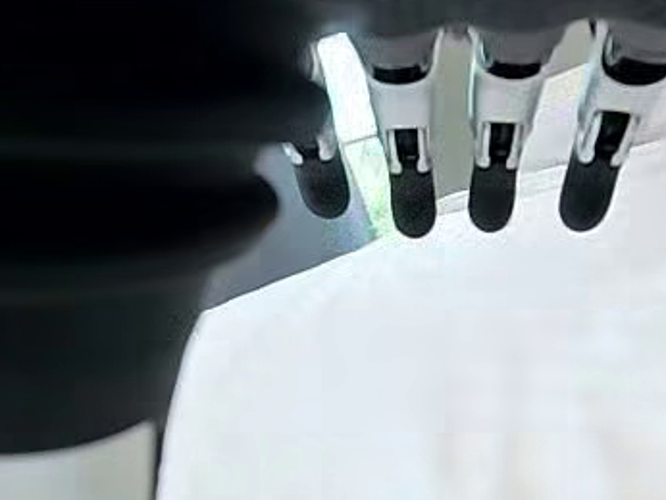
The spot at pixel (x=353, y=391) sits 455 mm from the camera.
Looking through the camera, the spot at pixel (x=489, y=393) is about 373 mm away.
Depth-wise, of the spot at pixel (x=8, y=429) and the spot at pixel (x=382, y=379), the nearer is the spot at pixel (x=8, y=429).
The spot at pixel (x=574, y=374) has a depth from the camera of 357 mm.
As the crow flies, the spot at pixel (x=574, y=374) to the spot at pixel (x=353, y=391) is 169 mm.
